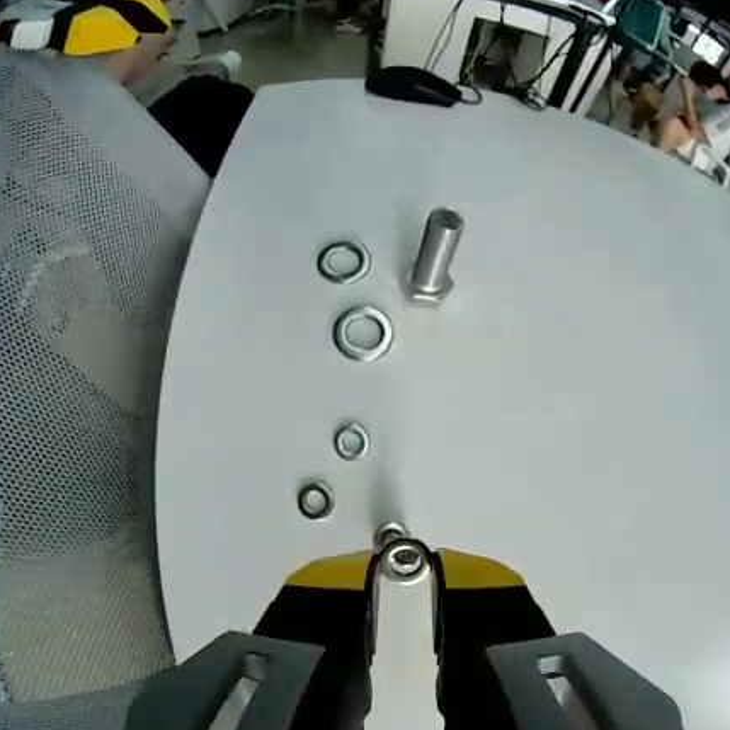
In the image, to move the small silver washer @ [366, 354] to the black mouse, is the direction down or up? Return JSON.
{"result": "up"}

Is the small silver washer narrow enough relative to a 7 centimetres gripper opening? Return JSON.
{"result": true}

